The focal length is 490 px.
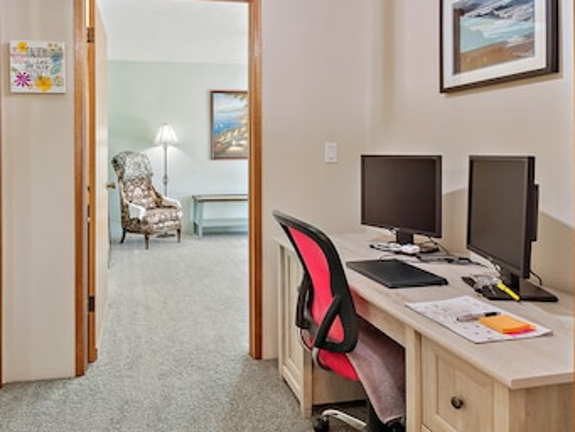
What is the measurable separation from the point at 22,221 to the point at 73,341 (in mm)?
683

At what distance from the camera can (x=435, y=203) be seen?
7.06 ft

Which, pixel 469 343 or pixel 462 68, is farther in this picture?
pixel 462 68

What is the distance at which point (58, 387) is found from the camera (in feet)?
8.03

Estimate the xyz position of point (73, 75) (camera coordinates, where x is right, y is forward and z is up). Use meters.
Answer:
(-1.11, 2.36, 0.73)

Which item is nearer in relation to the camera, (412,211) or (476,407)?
(476,407)

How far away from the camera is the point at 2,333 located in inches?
95.2

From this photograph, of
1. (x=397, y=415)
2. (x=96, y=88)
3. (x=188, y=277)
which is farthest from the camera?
(x=188, y=277)

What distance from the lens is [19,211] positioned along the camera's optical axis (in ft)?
7.78

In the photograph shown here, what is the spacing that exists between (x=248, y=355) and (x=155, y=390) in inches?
24.6

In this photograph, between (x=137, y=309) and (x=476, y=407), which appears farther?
(x=137, y=309)

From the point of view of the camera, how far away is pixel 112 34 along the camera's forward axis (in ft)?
16.5

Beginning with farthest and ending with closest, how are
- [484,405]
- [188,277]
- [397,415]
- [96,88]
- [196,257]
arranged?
[196,257]
[188,277]
[96,88]
[397,415]
[484,405]

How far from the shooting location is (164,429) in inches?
84.3

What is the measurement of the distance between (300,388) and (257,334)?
58 centimetres

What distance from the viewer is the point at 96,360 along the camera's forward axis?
9.05ft

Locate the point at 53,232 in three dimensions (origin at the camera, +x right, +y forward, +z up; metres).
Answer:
(-1.22, 2.44, -0.08)

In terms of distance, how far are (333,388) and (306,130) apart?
134cm

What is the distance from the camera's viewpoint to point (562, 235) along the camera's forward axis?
174 centimetres

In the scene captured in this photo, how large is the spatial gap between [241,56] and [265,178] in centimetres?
407

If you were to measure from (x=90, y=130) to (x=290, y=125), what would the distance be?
1.18m

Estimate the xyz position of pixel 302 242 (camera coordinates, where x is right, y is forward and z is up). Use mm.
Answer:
(44, 1806, -86)

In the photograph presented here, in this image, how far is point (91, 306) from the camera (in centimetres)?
277
